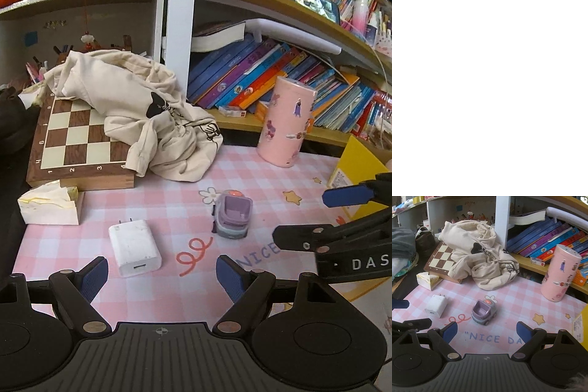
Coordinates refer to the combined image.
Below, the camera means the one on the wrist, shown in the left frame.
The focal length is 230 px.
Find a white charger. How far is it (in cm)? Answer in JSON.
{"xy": [135, 251], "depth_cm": 22.0}
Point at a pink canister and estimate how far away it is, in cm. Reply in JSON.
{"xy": [285, 121], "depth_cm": 34.6}
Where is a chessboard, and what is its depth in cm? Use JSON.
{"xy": [70, 140], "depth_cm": 29.0}
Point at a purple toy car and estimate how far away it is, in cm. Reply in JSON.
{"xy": [231, 218], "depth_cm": 24.5}
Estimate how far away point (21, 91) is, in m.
0.42
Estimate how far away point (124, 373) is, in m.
0.04
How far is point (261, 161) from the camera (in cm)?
41.3
